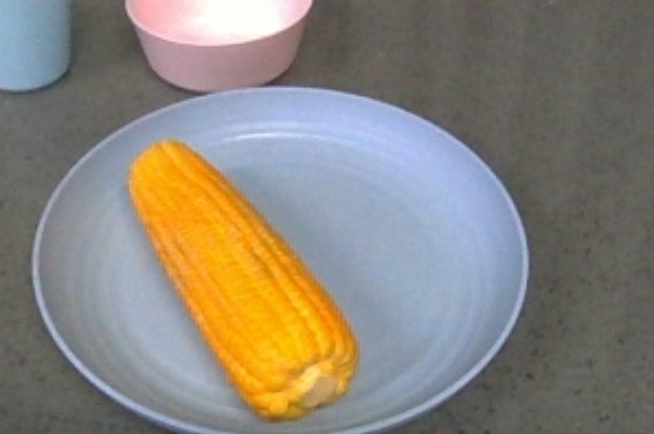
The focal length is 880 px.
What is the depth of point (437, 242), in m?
0.427
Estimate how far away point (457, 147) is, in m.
0.448
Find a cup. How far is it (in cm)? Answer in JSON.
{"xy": [36, 25], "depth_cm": 52.9}
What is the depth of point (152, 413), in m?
0.323
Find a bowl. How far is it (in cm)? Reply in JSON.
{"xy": [220, 18], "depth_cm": 61.4}
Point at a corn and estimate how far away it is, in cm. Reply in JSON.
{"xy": [268, 321], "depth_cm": 33.9}
